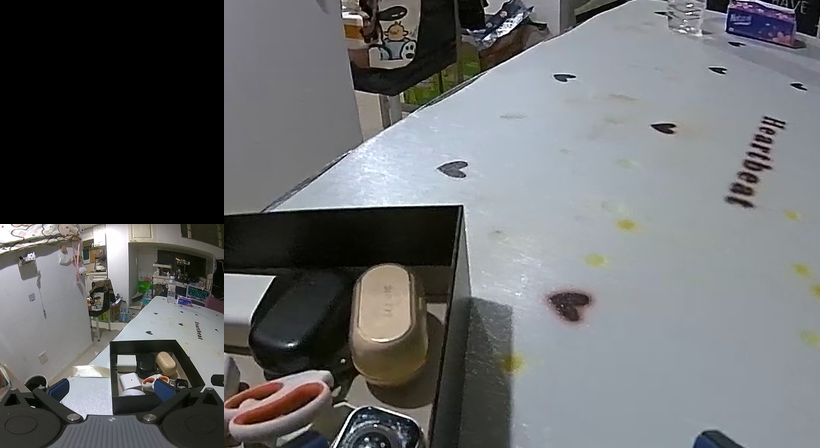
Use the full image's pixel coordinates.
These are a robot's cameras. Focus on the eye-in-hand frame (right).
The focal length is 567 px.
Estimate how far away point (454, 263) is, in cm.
28.2
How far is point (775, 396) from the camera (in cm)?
29.7
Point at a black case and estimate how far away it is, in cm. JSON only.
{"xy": [300, 321], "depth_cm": 30.4}
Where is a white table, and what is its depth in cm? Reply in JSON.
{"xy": [694, 301], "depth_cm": 35.7}
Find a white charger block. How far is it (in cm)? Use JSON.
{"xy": [231, 301], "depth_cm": 31.9}
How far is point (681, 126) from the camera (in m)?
0.551
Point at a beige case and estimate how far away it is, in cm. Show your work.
Position in the image: (388, 324)
Edge pixels: (350, 325), (428, 325)
Span in the image = 428 - 350 = 78 px
Actual span: about 4.2 cm
Distance = focal length * actual span / span in the image = 567 * 4.2 / 78 = 30.5 cm
